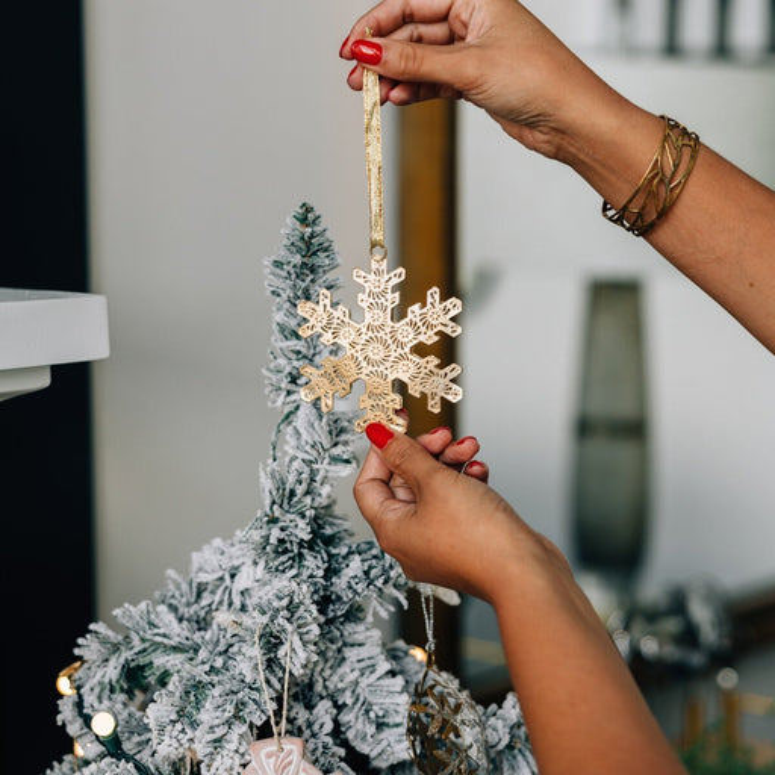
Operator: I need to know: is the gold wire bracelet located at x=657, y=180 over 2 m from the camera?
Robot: No.
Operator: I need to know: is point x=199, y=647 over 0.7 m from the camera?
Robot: Yes.
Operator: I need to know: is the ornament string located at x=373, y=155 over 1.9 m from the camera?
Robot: No.
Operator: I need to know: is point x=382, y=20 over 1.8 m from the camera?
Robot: No.
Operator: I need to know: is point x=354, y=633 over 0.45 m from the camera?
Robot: Yes.
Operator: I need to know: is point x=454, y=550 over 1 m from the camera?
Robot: No.
